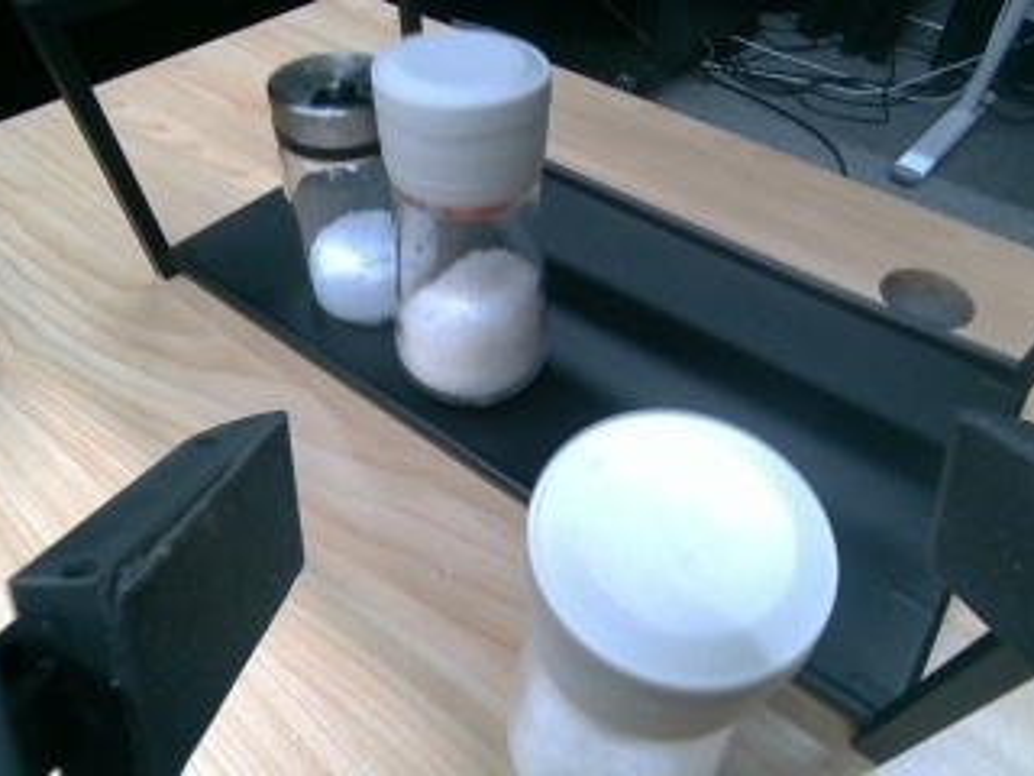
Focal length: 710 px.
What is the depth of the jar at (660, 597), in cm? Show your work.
Actual size: about 4.9 cm
Edges: (531, 586), (833, 613)
Size in pixels = sqrt((833 - 531)^2 + (613 - 586)^2) = 303 px
Distance from the camera = focal length * actual size / size in pixels = 710 * 4.9 / 303 = 11.5 cm
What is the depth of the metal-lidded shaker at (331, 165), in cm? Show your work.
Actual size: about 10.8 cm
Edges: (315, 53), (355, 321)
Size in pixels = sqrt((355 - 315)^2 + (321 - 53)^2) = 271 px
Distance from the camera = focal length * actual size / size in pixels = 710 * 10.8 / 271 = 28.3 cm
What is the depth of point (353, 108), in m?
0.249
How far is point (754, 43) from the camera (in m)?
2.072
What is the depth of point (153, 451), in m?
0.280
